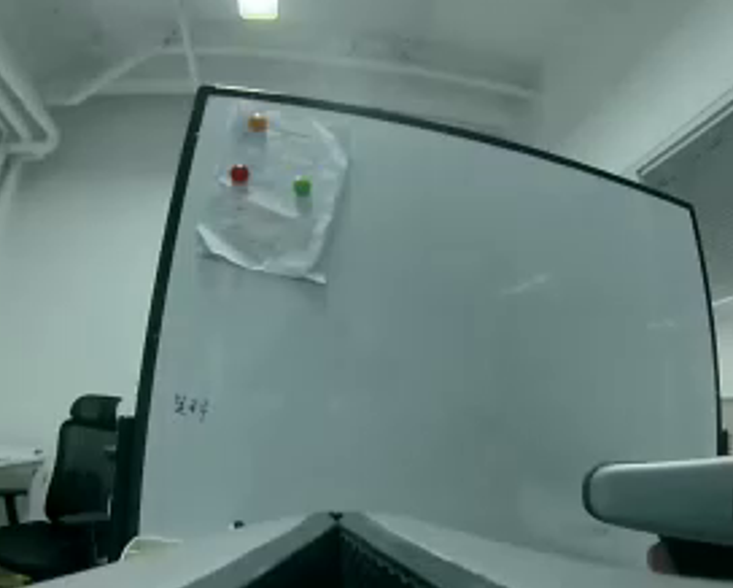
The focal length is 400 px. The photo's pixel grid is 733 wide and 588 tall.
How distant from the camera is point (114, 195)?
2.37 meters

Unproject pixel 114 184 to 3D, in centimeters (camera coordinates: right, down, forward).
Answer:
(-166.3, -74.8, 238.7)

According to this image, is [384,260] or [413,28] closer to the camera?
[384,260]

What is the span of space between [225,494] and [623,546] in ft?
2.36

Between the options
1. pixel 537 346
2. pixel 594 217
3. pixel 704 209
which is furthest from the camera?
pixel 704 209

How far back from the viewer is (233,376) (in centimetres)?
52.7

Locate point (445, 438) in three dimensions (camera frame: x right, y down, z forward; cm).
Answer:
(12.1, 21.6, 58.5)

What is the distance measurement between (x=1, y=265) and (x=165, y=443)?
8.502 feet

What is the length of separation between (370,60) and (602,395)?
263.2cm

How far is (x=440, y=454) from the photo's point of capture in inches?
22.69

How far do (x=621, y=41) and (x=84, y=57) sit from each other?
3.50m

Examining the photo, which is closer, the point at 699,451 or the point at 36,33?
the point at 699,451

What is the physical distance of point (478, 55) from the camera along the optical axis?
2.65 metres

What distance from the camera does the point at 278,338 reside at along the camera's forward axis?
21.94 inches

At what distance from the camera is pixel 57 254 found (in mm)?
2164

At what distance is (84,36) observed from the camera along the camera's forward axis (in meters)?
2.20

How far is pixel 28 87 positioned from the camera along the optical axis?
6.038 ft

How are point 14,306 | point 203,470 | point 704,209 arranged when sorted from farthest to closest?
point 14,306
point 704,209
point 203,470

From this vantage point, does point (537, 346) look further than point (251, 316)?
Yes

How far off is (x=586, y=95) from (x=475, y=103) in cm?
80.2

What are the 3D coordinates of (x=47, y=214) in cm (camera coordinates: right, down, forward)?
(-207.6, -54.9, 220.5)

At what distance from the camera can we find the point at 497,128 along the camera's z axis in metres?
2.90

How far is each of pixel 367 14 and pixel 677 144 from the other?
1.95 metres
